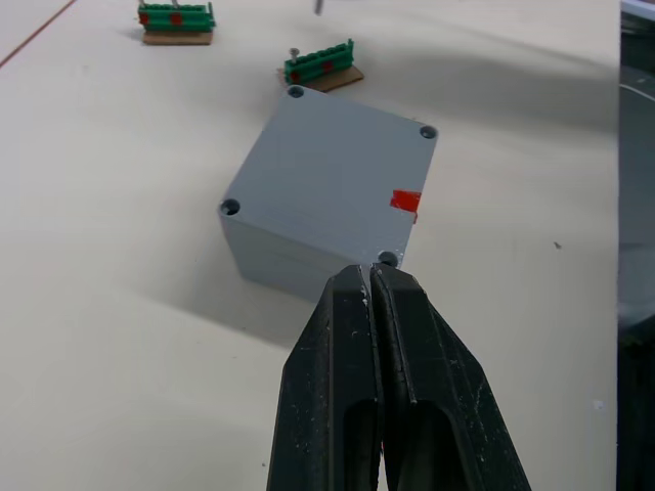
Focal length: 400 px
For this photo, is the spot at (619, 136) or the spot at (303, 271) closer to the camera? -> spot at (303, 271)
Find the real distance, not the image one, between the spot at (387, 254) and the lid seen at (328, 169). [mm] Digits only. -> 42
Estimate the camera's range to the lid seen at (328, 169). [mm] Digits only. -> 159
